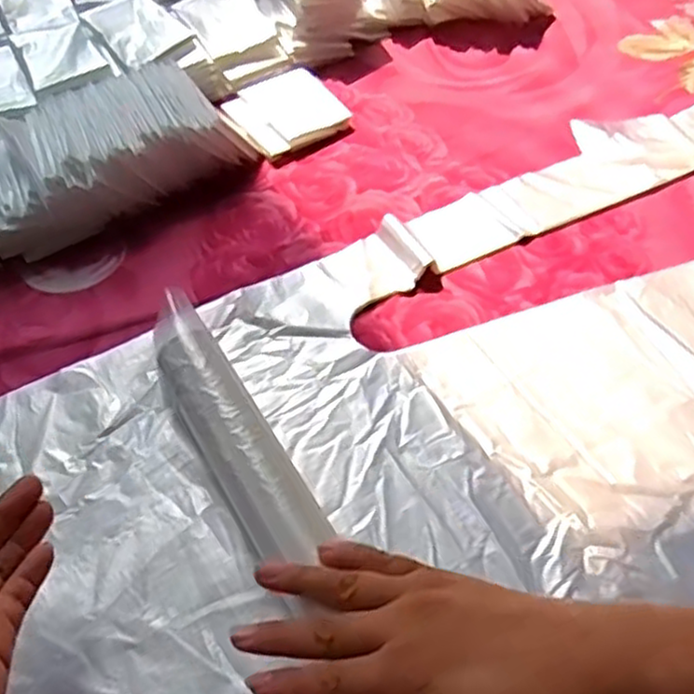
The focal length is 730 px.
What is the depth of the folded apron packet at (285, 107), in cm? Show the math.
Edge pixels: (220, 106), (352, 115)
Physical span ≈ 11.0 cm
Span in pixels = sqrt((352 - 220)^2 + (115 - 106)^2) = 132 px
Distance from the camera = focal length * physical span / span in pixels = 730 * 11.0 / 132 = 60.8 cm
